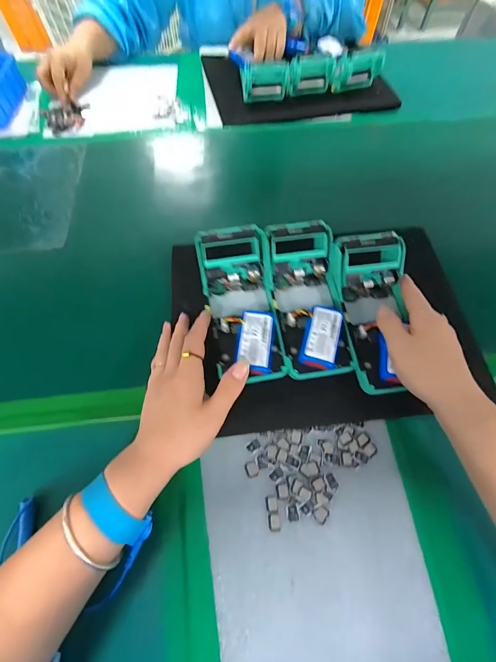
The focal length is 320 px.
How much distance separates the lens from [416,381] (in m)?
0.297

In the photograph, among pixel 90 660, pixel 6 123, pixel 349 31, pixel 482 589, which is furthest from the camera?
pixel 349 31

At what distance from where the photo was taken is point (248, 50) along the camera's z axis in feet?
2.031

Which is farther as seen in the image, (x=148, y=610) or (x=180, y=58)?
(x=180, y=58)

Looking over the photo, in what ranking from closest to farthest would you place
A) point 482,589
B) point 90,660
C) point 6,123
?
1. point 90,660
2. point 482,589
3. point 6,123

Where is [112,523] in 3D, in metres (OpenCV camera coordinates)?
(-0.106, 0.151, 0.252)

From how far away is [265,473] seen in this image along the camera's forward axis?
1.055ft

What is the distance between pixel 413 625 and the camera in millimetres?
270

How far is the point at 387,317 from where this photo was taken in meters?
0.321

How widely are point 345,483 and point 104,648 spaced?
0.246 m

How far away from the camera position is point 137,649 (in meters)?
0.263

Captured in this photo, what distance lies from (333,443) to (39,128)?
0.714 metres

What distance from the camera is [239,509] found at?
1.012 feet

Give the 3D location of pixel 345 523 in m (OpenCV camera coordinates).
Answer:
(0.092, 0.182, 0.304)

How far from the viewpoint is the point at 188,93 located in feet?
2.098

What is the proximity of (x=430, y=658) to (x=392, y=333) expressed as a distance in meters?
0.269

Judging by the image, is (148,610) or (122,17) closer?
(148,610)

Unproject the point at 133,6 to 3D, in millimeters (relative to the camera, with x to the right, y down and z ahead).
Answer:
(-239, -675, 668)

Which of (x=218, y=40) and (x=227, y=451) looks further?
(x=218, y=40)

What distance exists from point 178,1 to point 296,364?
821mm

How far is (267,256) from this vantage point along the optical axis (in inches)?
14.22

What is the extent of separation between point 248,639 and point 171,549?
0.094m

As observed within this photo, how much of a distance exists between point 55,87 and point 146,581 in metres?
0.791
